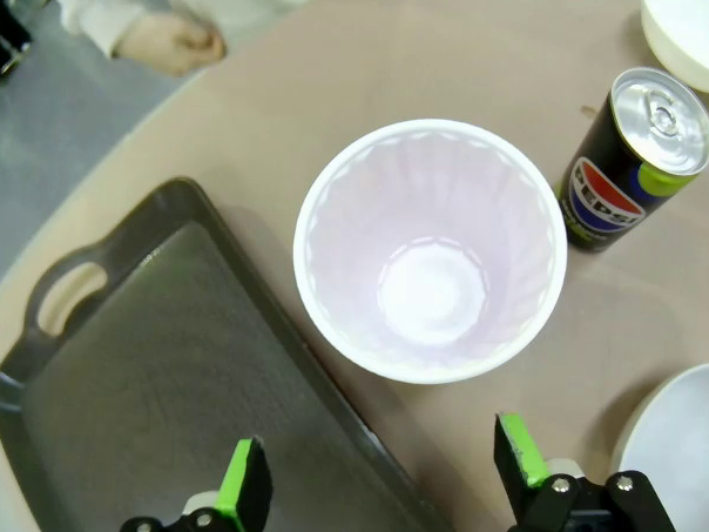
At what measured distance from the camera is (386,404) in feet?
0.780

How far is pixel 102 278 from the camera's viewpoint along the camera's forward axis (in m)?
0.285

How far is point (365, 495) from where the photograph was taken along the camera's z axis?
222mm

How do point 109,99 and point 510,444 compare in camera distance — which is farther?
point 109,99

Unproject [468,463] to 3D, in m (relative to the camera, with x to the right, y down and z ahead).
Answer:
(0.066, 0.113, 0.221)

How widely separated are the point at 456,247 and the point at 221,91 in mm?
221

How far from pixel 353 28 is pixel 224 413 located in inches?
11.69

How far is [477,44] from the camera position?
0.917 feet

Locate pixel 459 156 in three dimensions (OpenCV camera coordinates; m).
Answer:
(0.042, -0.044, 0.165)

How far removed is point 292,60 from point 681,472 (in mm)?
406

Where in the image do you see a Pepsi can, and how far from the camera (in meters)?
(629,160), 0.135 meters

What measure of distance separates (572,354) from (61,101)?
6.264 ft

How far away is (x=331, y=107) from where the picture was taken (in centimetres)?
28.8

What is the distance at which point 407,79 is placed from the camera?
0.925 feet

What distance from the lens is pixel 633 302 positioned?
0.727ft

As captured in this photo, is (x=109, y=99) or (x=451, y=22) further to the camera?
(x=109, y=99)

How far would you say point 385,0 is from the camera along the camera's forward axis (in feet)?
0.999

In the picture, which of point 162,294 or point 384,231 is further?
point 162,294
